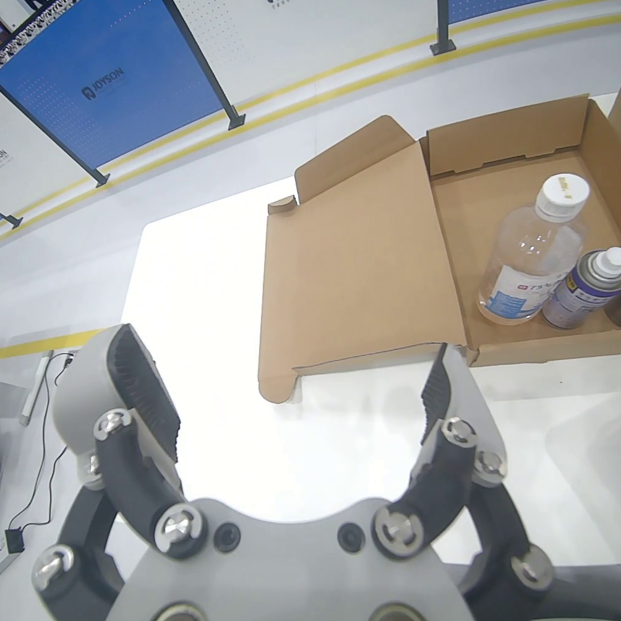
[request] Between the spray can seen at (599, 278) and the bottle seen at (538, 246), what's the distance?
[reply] 7.2 centimetres
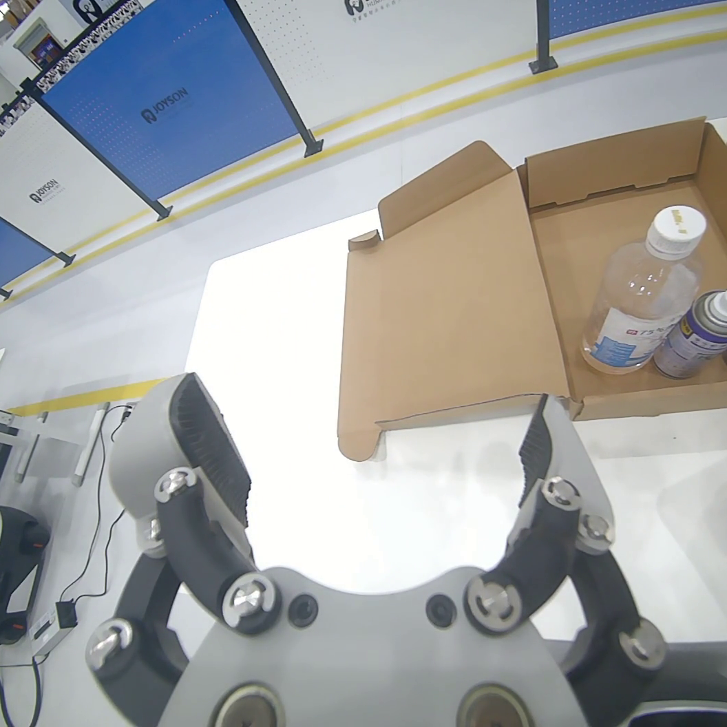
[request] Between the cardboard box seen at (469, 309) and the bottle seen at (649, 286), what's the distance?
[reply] 17.8 centimetres
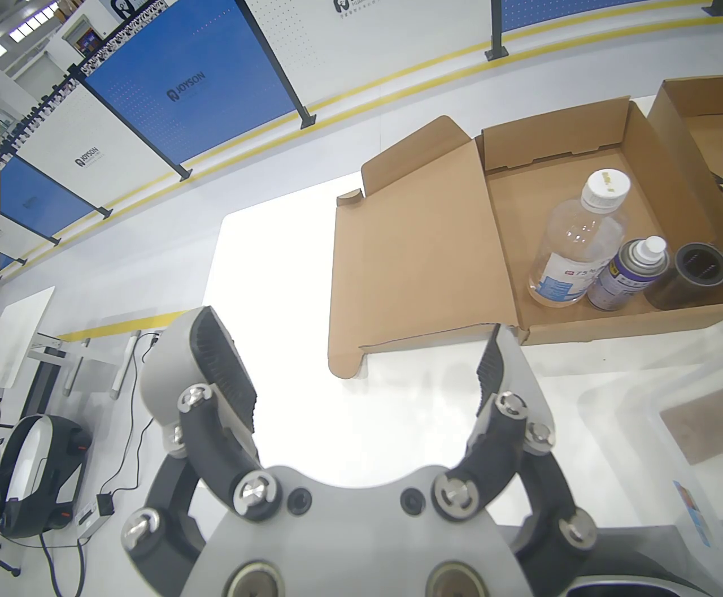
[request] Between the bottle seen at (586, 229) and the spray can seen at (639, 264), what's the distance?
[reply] 7.4 centimetres
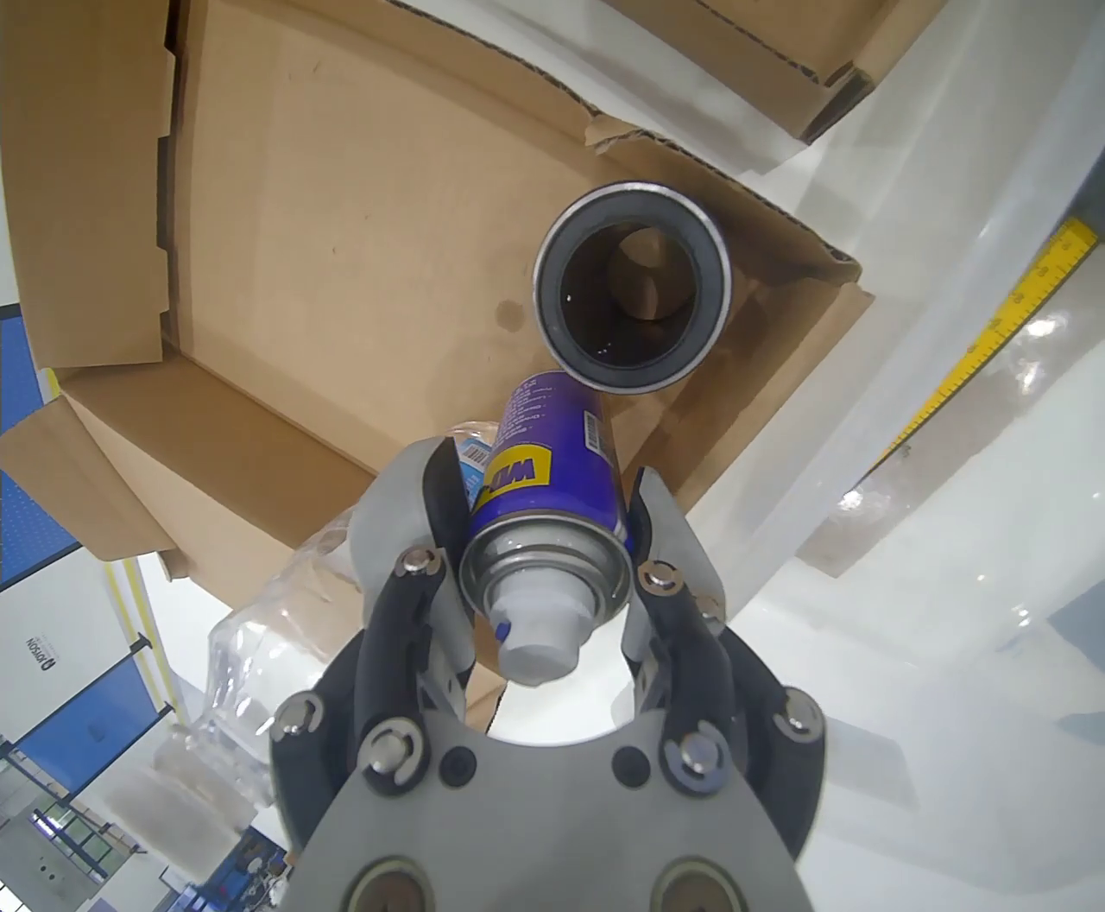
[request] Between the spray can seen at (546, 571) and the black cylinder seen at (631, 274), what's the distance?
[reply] 12.5 centimetres
